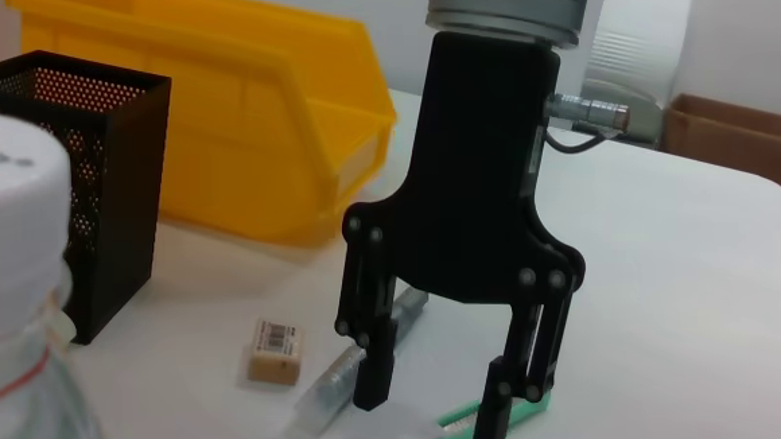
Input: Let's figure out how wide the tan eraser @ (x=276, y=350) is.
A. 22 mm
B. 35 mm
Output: A
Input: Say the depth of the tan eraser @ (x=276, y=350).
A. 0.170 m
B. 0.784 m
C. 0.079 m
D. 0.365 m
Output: D
